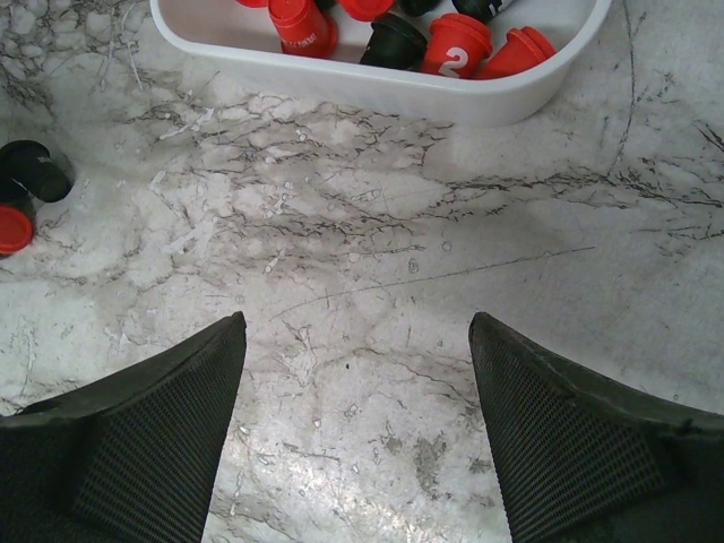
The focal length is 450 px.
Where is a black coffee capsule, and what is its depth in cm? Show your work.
Pixel: (396, 45)
Opposite edges: (371, 37), (424, 52)
Apparent size = √((424 - 371)² + (52 - 37)²) = 55 px
Real size ≈ 3.1 cm
Distance from the camera = focal length × real size / apparent size = 450 × 3.1 / 55 = 25.4 cm
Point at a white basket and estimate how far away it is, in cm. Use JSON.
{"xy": [230, 33], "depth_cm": 30.5}
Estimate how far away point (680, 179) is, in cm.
22.0
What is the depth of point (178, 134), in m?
0.316
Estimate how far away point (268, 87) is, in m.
0.284
